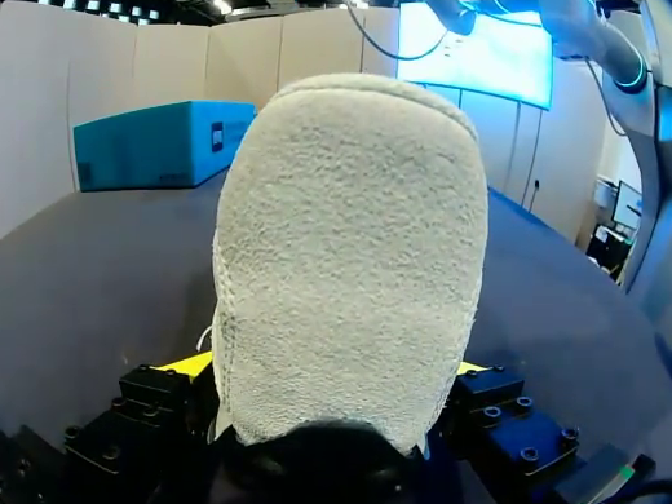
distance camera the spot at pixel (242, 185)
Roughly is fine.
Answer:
5 centimeters
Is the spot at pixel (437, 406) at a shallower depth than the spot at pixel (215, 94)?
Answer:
Yep
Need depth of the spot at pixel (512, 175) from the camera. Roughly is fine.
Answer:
193 centimeters
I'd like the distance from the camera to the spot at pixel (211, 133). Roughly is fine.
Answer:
41 centimeters
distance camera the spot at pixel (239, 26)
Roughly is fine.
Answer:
178 centimeters
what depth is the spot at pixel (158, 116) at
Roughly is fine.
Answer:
32 centimeters
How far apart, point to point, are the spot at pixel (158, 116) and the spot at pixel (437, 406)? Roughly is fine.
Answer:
47 centimeters
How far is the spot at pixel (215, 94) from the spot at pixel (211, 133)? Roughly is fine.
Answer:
234 centimeters
